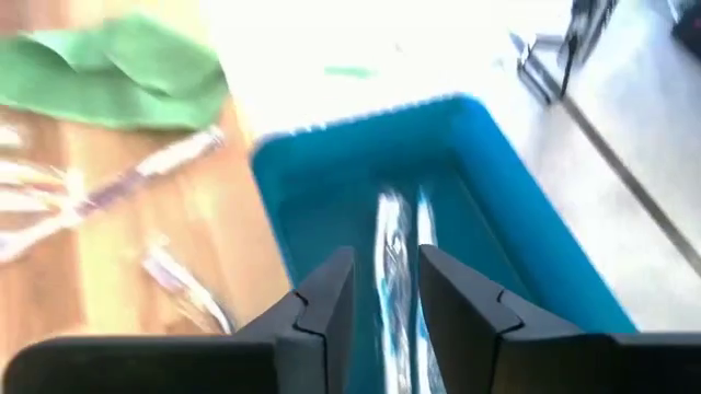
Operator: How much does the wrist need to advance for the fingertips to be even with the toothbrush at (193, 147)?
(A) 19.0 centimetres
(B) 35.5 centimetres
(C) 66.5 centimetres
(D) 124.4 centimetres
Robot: (A)
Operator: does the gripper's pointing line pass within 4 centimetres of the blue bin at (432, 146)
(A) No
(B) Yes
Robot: (A)
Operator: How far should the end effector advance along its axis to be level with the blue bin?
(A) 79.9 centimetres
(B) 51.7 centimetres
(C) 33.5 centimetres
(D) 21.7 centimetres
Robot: (D)
